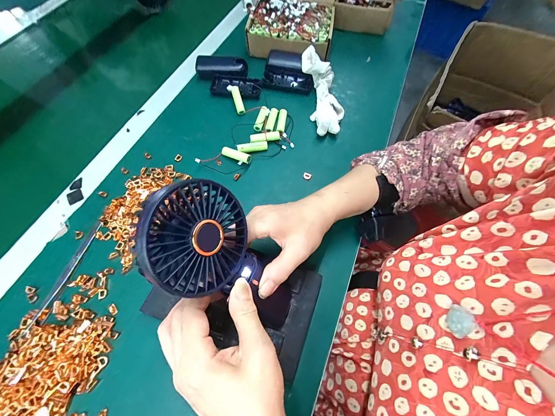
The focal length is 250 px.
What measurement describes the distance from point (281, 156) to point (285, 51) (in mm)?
237

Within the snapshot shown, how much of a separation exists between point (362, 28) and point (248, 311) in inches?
25.86

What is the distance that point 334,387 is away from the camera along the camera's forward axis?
31.9cm

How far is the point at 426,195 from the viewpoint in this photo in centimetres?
34.2

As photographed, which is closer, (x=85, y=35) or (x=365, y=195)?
(x=365, y=195)

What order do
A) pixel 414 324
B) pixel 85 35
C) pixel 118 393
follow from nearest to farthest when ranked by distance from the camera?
1. pixel 414 324
2. pixel 118 393
3. pixel 85 35

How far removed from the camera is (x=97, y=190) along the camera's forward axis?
1.243 ft

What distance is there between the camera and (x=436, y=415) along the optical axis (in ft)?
0.615

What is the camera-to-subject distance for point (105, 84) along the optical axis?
1.028 m

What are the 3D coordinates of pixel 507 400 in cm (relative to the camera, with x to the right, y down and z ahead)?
(14.9, 12.5, 15.9)

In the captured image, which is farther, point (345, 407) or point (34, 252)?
point (34, 252)

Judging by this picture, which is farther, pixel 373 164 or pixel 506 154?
pixel 373 164

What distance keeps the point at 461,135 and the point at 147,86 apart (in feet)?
3.904

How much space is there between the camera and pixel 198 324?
0.619ft

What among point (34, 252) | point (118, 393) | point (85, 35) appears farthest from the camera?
point (85, 35)

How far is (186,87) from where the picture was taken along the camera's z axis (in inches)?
18.68

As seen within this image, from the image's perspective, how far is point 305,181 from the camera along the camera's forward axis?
0.394 metres

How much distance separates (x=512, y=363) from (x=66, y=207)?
1.735ft

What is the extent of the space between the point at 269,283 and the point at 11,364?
0.306m

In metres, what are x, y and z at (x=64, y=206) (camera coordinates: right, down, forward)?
(-0.319, -0.002, 0.369)

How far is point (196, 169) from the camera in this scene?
0.395 m

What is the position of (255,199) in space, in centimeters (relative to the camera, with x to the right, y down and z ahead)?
(-3.4, -1.2, 38.1)

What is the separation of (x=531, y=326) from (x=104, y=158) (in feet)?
1.782
